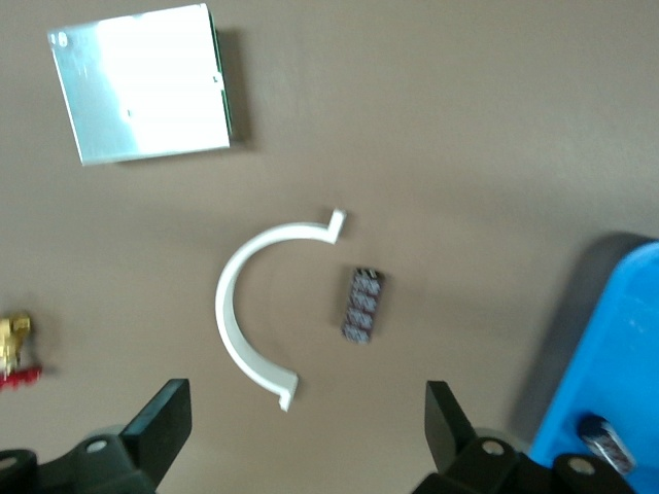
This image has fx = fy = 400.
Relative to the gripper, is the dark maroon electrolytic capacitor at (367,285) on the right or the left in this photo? Right
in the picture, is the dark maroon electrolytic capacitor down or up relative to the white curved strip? Up
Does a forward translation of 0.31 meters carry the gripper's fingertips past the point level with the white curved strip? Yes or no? Yes
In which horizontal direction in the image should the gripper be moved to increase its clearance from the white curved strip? Right
